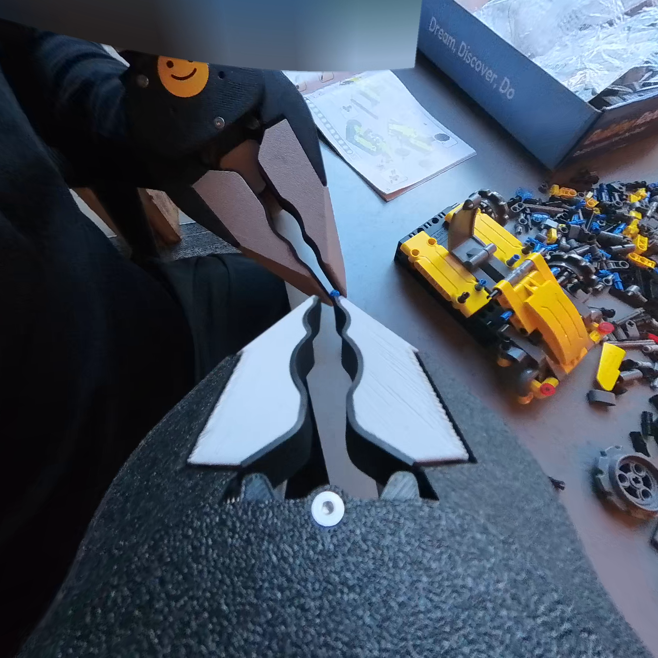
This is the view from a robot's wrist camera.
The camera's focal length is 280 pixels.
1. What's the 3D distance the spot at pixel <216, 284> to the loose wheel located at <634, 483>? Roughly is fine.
15 inches
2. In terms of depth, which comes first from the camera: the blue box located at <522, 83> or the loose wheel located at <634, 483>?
the loose wheel
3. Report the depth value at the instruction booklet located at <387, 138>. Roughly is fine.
12 inches
